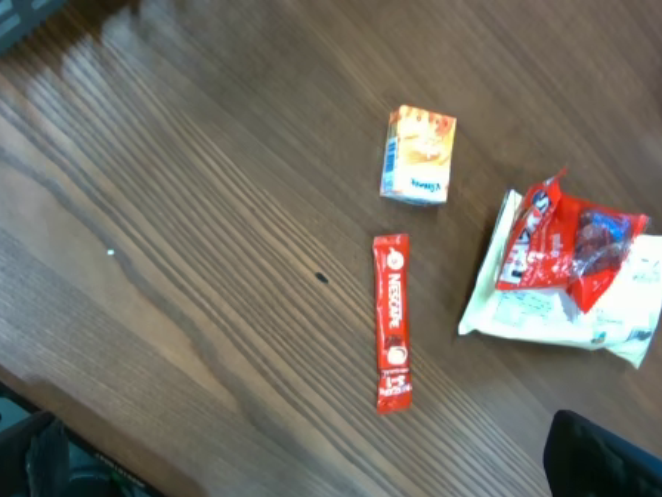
- the red stick at column 393, row 324 left or right of hand: right
- the red stick at column 393, row 324 camera range (mm): 416
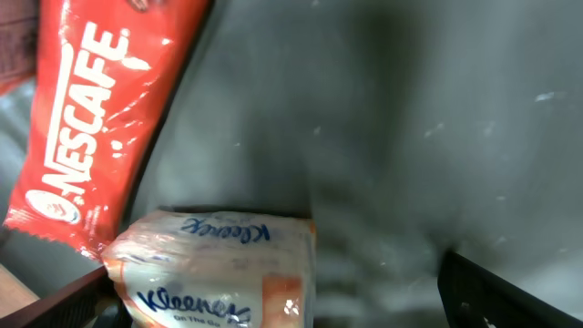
- the white Kleenex tissue pack at column 219, row 268 left or right of hand: left
- the white Kleenex tissue pack at column 219, row 268 camera range (mm): 72
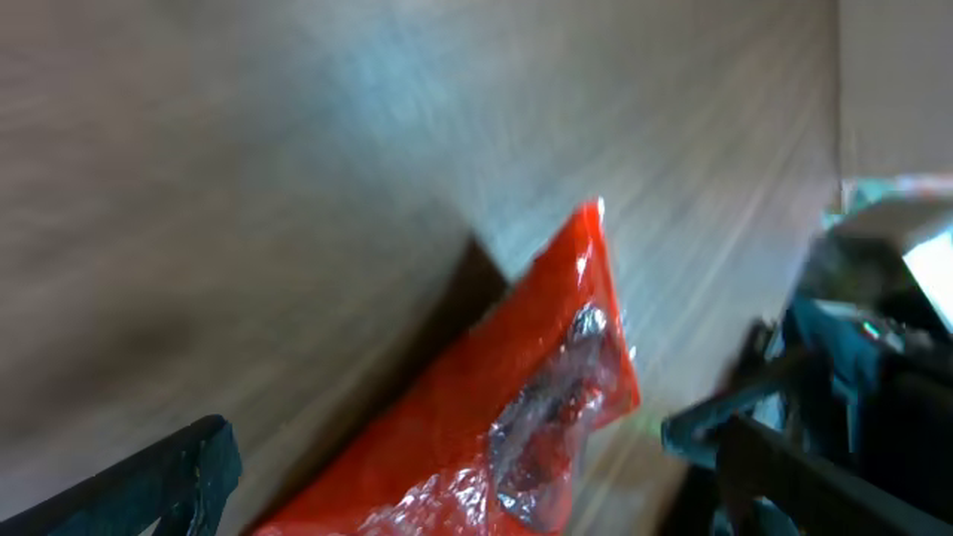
- the bag at column 507, row 402 camera range (mm): 142
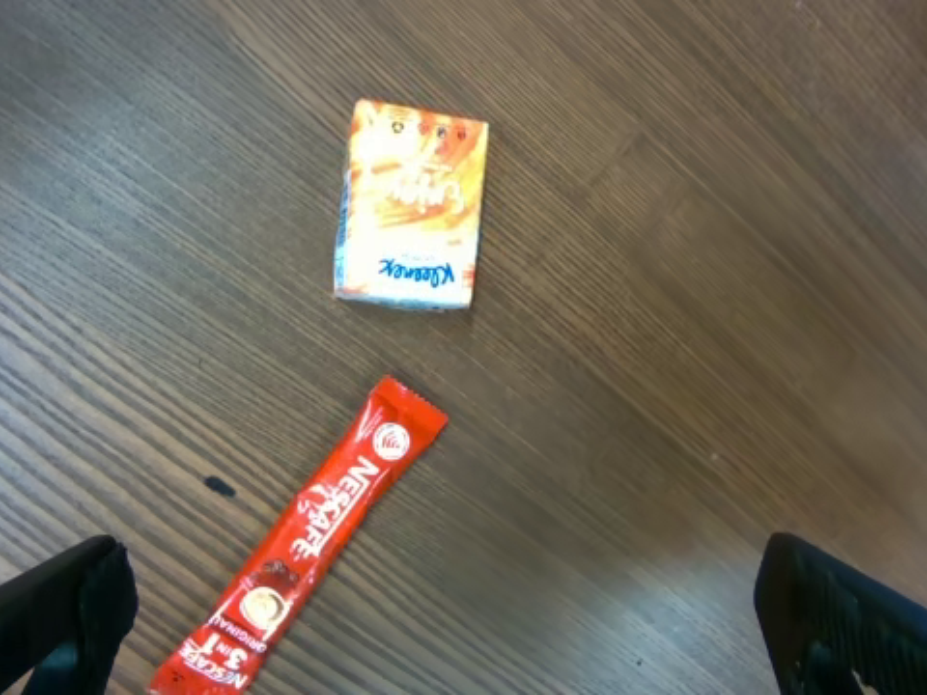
- the small tissue packet at column 412, row 205 camera range (mm): 239
